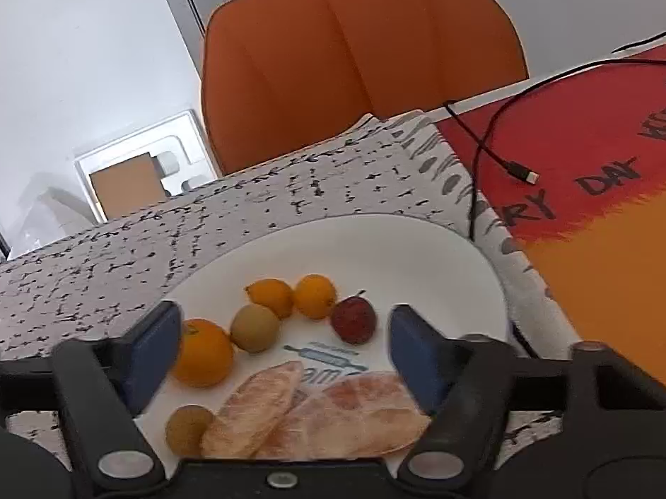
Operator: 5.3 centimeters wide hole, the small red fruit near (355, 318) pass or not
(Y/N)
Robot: Y.
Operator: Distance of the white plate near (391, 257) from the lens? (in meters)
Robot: 0.294 meters.
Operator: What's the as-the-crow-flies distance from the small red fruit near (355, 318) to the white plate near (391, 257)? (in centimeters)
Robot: 4.6 centimeters.
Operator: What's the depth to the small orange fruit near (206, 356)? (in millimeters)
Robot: 268 millimeters.
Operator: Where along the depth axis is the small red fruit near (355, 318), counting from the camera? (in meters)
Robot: 0.265 meters.
